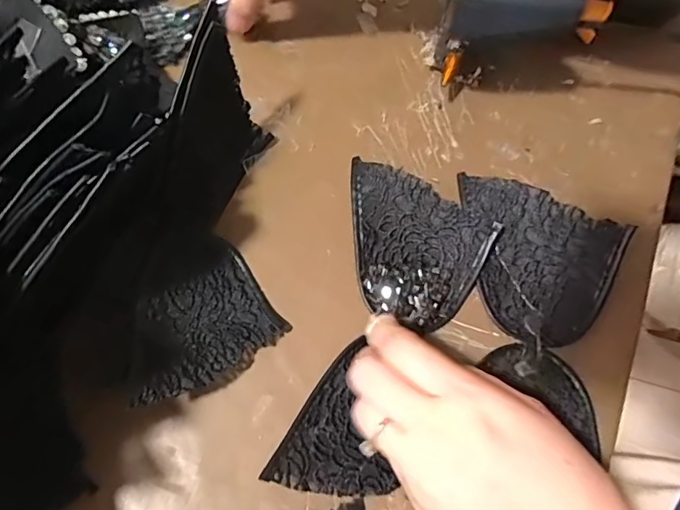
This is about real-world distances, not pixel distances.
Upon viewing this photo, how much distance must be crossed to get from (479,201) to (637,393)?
216mm

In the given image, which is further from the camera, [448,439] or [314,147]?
[314,147]

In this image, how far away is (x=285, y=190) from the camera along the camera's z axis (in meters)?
0.350

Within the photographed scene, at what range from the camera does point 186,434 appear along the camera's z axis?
0.288 metres

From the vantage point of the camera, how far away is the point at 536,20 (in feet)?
0.975

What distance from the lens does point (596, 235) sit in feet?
1.053

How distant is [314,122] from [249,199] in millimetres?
77

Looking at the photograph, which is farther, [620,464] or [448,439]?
[620,464]

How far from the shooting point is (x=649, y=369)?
1.434 ft

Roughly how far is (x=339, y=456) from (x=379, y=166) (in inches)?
7.09

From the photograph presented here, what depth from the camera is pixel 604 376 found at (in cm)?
32.8

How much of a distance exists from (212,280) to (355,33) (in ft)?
0.757

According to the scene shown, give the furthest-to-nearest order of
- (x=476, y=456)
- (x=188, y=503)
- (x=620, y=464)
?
1. (x=620, y=464)
2. (x=188, y=503)
3. (x=476, y=456)

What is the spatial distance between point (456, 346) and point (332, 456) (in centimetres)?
10.2

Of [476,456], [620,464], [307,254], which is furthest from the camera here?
[620,464]

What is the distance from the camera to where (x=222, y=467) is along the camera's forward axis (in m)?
0.283

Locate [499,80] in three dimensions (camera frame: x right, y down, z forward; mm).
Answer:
(119, -131, 392)

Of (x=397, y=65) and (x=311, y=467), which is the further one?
(x=397, y=65)

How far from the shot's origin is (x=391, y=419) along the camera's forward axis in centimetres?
23.7

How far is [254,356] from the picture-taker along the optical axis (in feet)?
1.006

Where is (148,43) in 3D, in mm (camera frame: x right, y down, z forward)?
(-146, -161, 371)

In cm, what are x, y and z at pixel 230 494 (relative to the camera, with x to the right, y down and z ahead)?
(-6.2, 13.5, 27.9)

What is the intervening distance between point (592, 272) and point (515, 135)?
114 mm
